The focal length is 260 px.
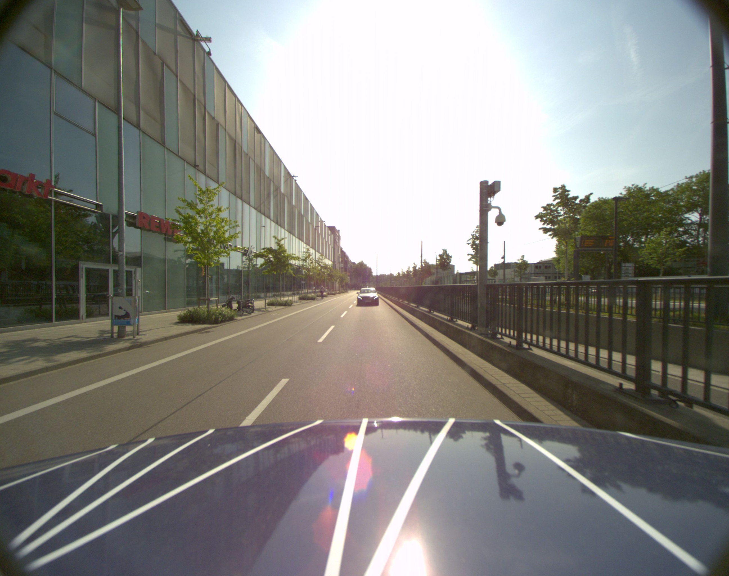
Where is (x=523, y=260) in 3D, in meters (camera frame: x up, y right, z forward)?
(4.94, 25.57, 41.61)

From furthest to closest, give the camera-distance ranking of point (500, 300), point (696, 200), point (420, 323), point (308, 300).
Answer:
1. point (696, 200)
2. point (308, 300)
3. point (420, 323)
4. point (500, 300)

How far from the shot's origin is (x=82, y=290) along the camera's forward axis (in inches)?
394

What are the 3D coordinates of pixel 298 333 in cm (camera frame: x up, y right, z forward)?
(-156, -251, 947)

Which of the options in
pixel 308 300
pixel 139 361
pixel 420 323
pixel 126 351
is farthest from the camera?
pixel 308 300

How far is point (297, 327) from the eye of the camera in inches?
428

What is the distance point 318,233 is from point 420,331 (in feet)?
166

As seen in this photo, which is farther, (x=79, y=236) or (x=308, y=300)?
(x=308, y=300)

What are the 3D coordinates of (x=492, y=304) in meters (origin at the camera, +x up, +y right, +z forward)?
(-0.25, 2.26, 4.58)

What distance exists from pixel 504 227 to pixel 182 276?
677 inches

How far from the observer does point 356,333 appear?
910 centimetres

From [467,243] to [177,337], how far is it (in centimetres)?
2092

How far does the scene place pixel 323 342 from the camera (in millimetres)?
7855

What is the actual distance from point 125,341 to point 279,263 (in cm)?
1431

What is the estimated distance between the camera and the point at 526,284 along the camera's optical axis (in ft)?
240

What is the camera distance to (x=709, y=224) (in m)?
7.00

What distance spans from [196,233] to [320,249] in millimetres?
47191

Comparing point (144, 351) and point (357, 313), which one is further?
point (357, 313)

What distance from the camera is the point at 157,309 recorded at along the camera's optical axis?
1386 cm

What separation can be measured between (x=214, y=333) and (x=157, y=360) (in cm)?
382

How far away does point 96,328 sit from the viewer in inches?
387

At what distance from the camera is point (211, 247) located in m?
12.0

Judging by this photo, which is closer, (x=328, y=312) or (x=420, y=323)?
(x=420, y=323)
